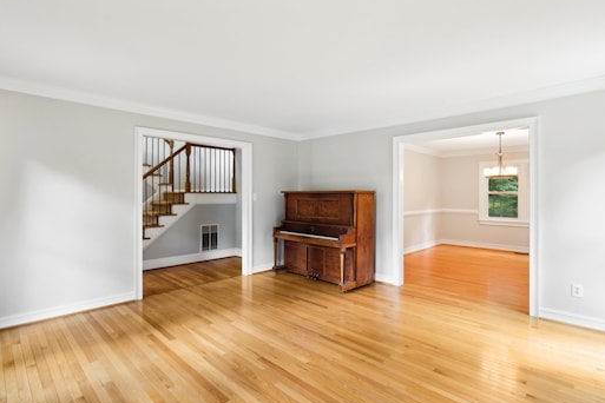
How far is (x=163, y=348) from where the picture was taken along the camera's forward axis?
2.83 meters

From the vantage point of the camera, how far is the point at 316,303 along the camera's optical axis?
391cm

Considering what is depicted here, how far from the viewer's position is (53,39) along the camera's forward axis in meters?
2.44

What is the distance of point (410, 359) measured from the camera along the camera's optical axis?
8.26 feet

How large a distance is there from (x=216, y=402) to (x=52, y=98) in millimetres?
3500

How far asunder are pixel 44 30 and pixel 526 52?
3552mm

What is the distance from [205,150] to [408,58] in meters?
5.33

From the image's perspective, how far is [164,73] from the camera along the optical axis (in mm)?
3069

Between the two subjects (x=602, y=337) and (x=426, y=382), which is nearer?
(x=426, y=382)

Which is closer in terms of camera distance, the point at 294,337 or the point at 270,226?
the point at 294,337

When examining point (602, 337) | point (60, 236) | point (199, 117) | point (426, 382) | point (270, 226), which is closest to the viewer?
point (426, 382)

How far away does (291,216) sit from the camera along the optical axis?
17.7ft

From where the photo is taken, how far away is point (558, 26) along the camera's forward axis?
2.06 metres

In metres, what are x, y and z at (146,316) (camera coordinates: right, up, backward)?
(-1.67, -1.24, -3.60)

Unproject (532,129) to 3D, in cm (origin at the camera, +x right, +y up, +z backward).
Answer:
(248, 78, -332)

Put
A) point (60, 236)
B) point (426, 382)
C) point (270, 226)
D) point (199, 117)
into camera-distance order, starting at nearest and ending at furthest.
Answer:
point (426, 382), point (60, 236), point (199, 117), point (270, 226)

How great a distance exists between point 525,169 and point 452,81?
550 centimetres

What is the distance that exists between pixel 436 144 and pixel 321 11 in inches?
237

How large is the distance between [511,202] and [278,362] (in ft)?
24.0

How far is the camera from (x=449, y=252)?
7272 millimetres

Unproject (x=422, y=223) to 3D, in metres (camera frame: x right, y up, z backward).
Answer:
(3.08, -0.55, -8.05)

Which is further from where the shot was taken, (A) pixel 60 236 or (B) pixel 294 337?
(A) pixel 60 236

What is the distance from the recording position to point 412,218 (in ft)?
25.1
